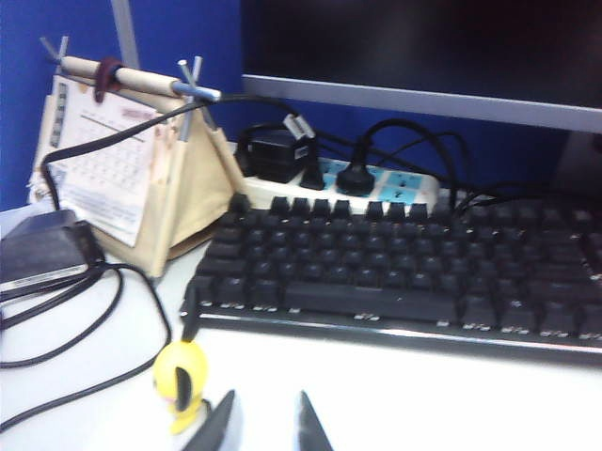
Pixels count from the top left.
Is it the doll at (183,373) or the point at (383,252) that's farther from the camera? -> The point at (383,252).
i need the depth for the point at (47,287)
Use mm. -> 334 mm.
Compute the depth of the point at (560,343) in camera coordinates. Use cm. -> 26.8 cm.
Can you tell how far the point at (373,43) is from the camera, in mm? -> 308 mm.
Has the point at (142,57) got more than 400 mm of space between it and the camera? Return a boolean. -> True
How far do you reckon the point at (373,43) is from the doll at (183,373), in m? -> 0.250 m.
